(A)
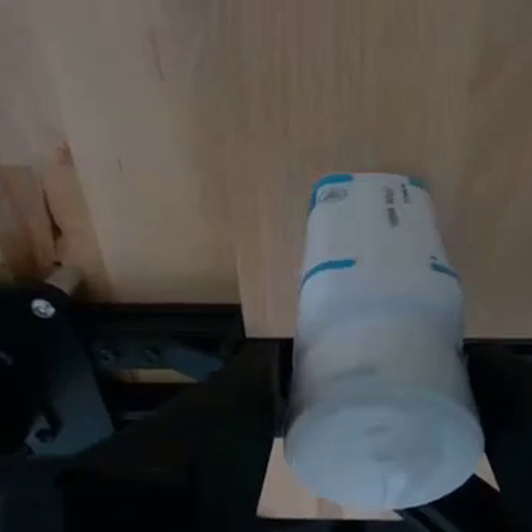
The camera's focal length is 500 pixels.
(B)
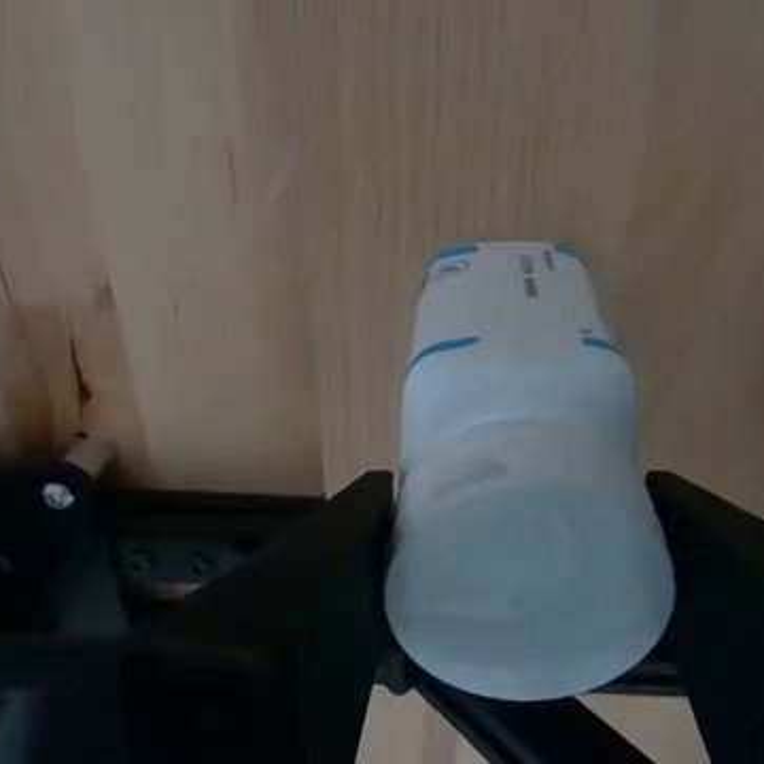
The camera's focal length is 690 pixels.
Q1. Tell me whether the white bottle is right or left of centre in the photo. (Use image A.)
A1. Right

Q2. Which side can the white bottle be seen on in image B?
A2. Right

